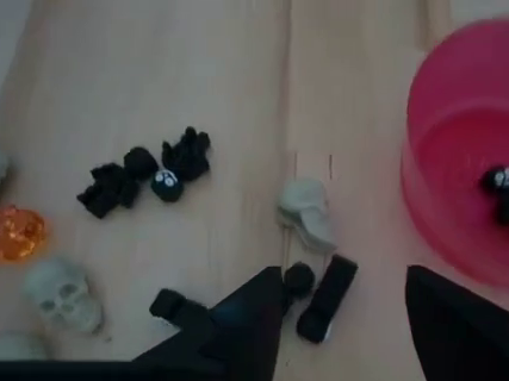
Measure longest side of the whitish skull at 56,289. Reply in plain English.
close to 3 cm
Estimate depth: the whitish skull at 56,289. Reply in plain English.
14 cm, roughly.
